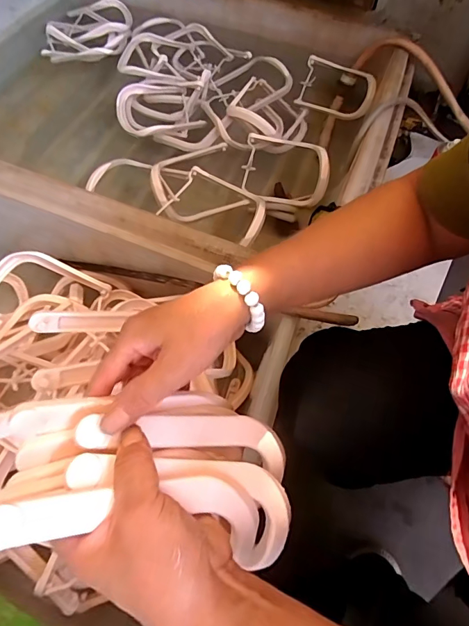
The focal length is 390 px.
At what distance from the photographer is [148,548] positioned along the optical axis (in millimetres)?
250

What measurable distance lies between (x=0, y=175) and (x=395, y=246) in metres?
0.701

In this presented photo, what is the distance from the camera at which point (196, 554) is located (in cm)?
25.8

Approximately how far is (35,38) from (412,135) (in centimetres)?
113.8

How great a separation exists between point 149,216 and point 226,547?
504mm

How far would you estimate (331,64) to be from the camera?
97.3 centimetres

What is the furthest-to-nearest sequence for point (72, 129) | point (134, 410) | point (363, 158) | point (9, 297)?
point (72, 129) → point (9, 297) → point (363, 158) → point (134, 410)

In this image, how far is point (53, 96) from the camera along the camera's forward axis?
3.342 ft

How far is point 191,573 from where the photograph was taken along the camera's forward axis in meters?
0.250

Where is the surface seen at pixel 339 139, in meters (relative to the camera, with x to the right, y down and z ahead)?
(0.280, -0.470, 0.961)

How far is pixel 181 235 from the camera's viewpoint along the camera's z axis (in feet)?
2.117

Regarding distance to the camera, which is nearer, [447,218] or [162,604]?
[162,604]

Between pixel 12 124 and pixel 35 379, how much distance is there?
804 mm

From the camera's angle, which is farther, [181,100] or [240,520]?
[181,100]

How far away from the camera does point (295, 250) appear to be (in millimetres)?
318

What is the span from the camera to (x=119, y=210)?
660 millimetres

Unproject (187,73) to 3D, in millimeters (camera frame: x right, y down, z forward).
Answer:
(-127, -657, 974)

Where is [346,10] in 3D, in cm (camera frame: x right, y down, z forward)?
(31.7, -86.3, 95.5)

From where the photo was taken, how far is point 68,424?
31.0cm

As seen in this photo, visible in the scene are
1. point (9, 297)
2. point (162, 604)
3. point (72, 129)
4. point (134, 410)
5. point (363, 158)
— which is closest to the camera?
point (162, 604)

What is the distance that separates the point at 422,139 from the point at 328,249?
1020 millimetres

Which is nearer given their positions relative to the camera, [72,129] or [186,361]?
[186,361]

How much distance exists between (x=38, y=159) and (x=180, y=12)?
0.601 metres
